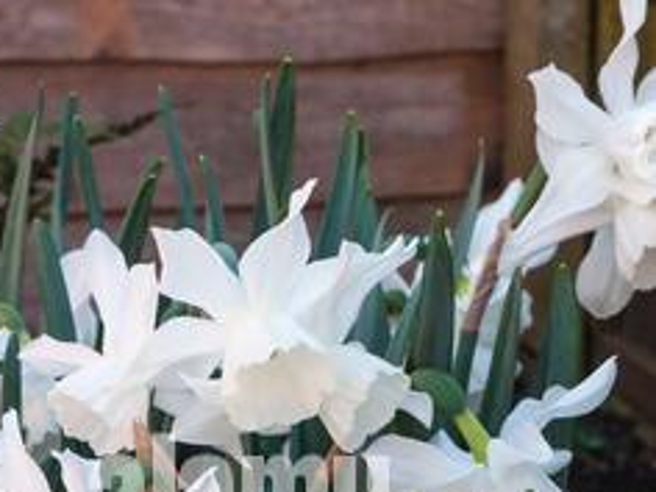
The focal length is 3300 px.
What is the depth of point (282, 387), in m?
0.926
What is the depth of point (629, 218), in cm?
99.1
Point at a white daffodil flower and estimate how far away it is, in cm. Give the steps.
Location: (293, 329)
Edge pixels: (157, 229), (429, 421)
Apparent size = √((429 − 157)² + (421 − 229)²) = 333 px
True size ≈ 9.4 cm
Distance from the camera = focal length × true size ÷ apparent size = 3300 × 9.4 ÷ 333 = 93.2 cm
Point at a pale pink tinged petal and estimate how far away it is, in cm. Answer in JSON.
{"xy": [23, 487], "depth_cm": 94.9}
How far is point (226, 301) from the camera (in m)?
0.936
